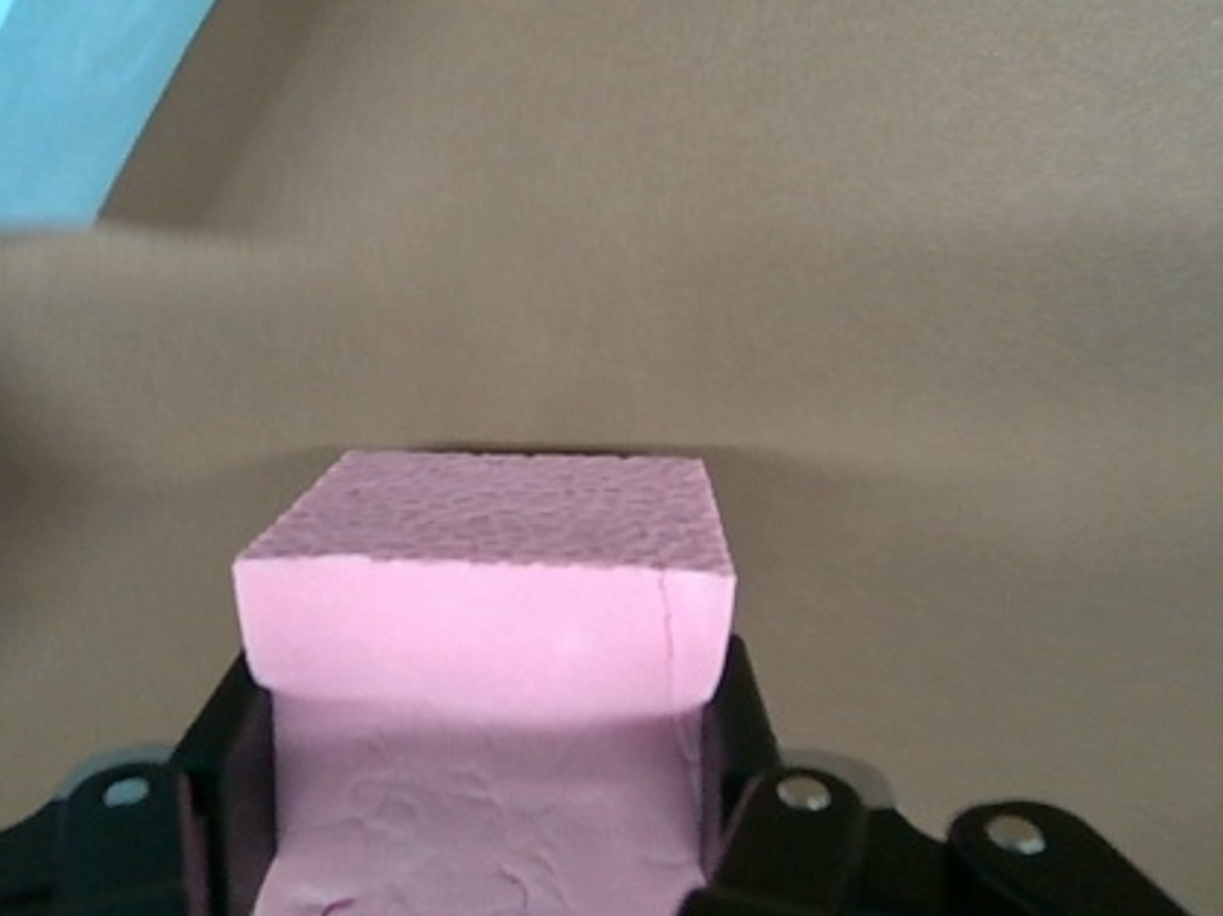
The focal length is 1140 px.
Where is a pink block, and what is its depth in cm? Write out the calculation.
Pixel: (484, 554)
Edge pixels: (276, 722), (697, 722)
Size in pixels = 697 − 276 = 421 px
True size ≈ 5.1 cm
Depth = focal length × true size ÷ size in pixels = 1140 × 5.1 ÷ 421 = 13.8 cm
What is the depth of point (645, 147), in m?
0.205
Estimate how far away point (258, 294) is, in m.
0.210
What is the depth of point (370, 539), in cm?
14.2
